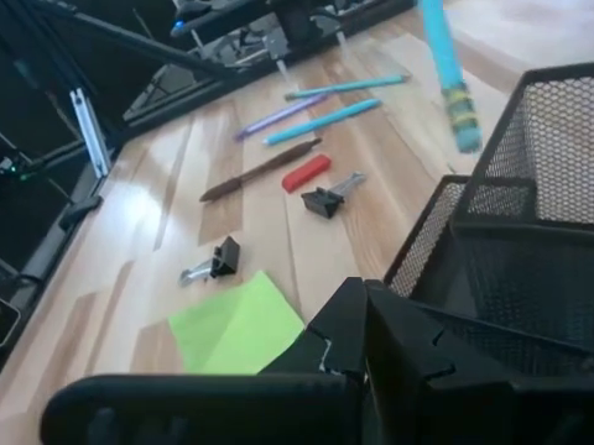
**Question:** how should the end effector move to reach the purple pen at (312, 100), relative to itself
In cm, please. Roughly is fine.
**Answer:** The fingertips need to go 3cm left, 2cm up and 45cm forward.

**Question:** how far left-right is the organizer at (578, 189) relative to the hand
In cm, please. Roughly is fine.
**Answer:** Maybe 15cm right.

**Question:** If the end effector travels 70cm straight along where it's pointed, does it stop short of the teal pen at (347, 111)? Yes or no?
**Answer:** no

**Question:** Ignoring left-right and up-down, how far ahead of the fingers along the gripper's pointing direction is the organizer at (578, 189)? In cm, please. Roughly is fine.
**Answer:** Close to 15cm.

